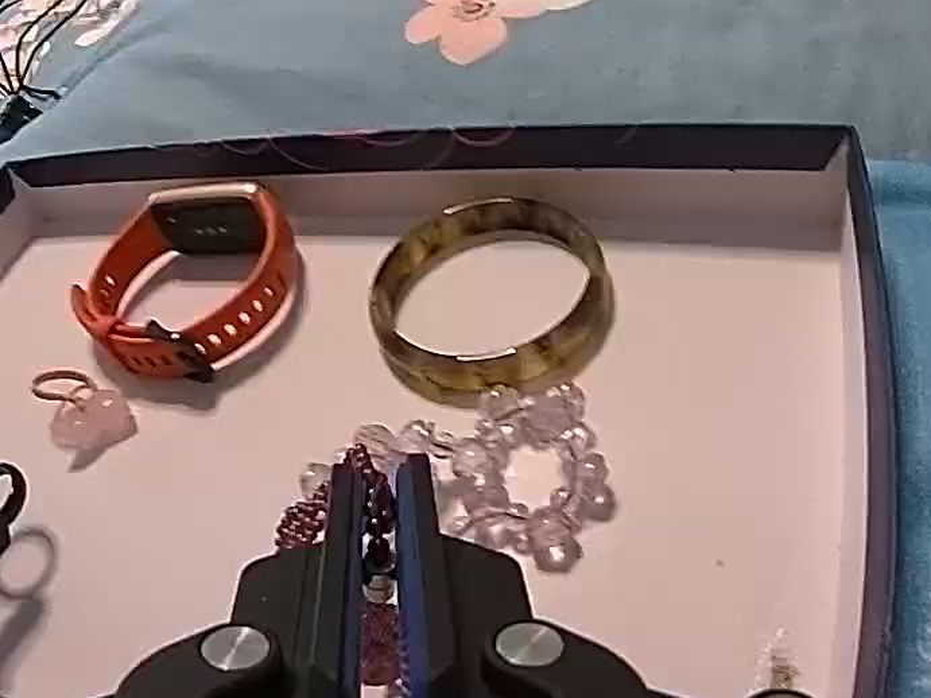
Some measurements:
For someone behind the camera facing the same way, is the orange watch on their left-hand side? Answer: Yes
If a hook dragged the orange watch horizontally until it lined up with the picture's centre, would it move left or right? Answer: Right
